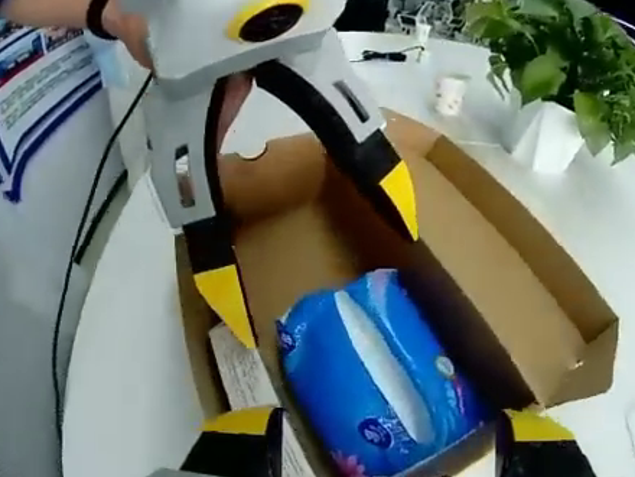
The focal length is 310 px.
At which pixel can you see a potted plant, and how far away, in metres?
(567, 65), 0.245 metres

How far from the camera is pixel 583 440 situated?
0.14 m

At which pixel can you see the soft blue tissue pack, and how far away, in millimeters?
(380,383), 151 millimeters

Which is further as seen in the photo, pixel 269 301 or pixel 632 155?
pixel 632 155

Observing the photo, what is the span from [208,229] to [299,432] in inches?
5.80

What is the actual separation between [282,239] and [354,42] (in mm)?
1039

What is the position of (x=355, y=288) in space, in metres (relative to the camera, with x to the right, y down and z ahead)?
(0.025, 0.033, 0.199)

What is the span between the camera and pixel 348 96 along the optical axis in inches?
5.47

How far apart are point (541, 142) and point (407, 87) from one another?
35.5 centimetres

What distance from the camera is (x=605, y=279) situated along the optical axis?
0.791ft

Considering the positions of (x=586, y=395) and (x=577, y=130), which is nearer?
(x=586, y=395)

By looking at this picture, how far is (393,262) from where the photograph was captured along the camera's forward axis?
0.22 meters

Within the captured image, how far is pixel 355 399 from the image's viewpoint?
14.9cm

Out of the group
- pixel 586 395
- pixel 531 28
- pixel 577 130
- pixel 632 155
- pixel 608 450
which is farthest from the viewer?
pixel 632 155

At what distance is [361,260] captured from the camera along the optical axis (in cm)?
27.6

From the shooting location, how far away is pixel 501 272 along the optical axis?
0.21m

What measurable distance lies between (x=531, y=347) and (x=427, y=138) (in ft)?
0.90

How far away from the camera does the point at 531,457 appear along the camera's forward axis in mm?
50

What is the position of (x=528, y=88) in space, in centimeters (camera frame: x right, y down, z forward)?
(22.4, -18.1, 25.3)

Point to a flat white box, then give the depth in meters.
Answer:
[250,398], 0.148 meters
